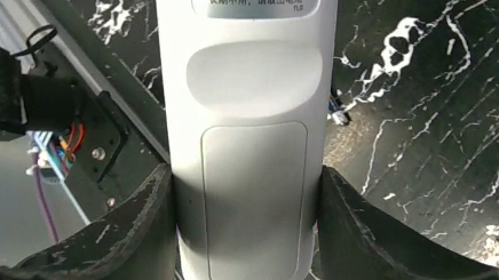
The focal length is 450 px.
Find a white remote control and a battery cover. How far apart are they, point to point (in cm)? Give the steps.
White remote control: at (247, 70), depth ≈ 10.6 cm
Battery cover: at (253, 201), depth ≈ 12.3 cm
Offset across the image ≈ 3.4 cm
Depth offset = 12.3 − 10.6 = 1.7 cm
Straight-line distance = √(offset across the image² + depth offset²) = √(3.4² + 1.7²) = 3.8 cm
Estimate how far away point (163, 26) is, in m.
0.107
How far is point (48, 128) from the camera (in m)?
0.495
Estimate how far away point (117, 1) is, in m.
0.505
